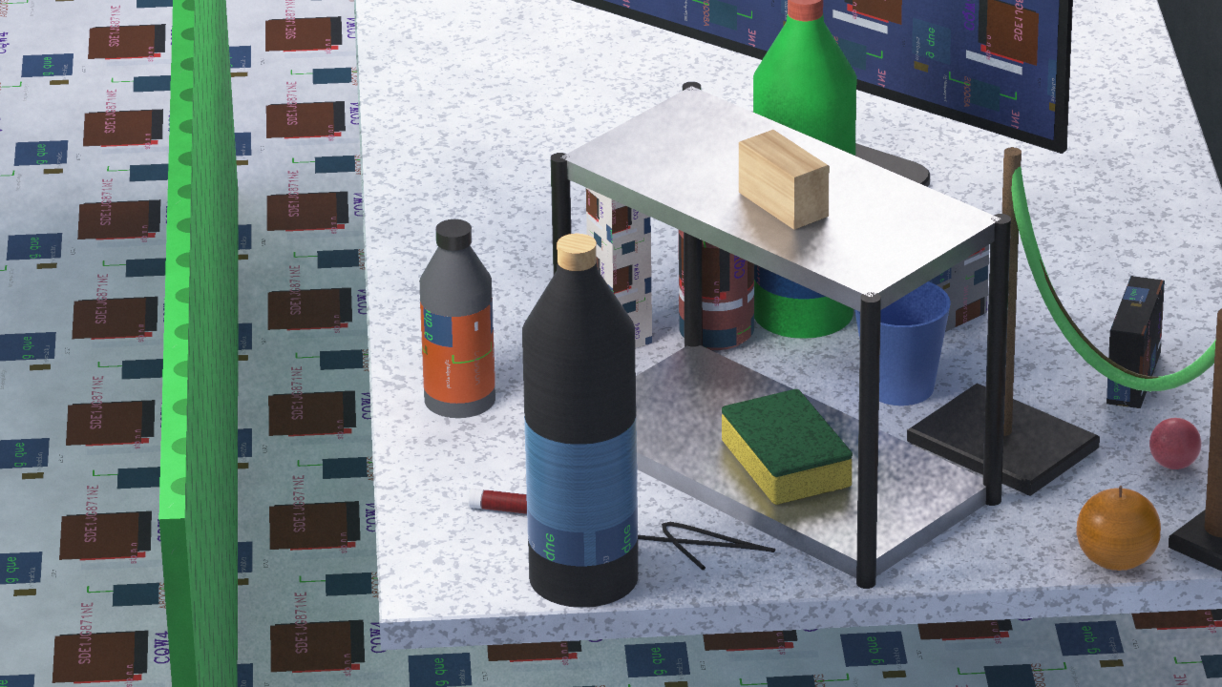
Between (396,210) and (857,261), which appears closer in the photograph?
(857,261)

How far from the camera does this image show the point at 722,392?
4.089 m

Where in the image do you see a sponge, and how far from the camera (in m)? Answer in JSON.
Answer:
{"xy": [787, 447], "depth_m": 3.955}

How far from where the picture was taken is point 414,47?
465.4 centimetres

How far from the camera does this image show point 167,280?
13.361ft

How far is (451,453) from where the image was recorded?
13.277ft

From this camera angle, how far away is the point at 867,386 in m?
3.770

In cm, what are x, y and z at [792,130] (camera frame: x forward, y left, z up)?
(396.0, -14.9, 17.4)

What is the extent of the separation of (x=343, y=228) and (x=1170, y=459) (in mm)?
1768

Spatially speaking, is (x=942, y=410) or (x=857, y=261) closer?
(x=857, y=261)

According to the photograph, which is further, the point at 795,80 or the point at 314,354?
the point at 314,354

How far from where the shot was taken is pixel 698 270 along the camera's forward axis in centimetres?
411.3

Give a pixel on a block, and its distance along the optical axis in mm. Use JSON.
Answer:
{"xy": [784, 178], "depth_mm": 3810}

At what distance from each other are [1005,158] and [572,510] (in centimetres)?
45.5

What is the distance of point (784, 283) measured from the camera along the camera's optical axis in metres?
4.169

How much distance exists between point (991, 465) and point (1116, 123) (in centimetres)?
65.6

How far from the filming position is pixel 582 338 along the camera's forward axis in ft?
12.238

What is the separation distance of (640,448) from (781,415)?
122 mm

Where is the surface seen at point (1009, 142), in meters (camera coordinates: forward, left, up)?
(4.480, -0.368, 0.186)
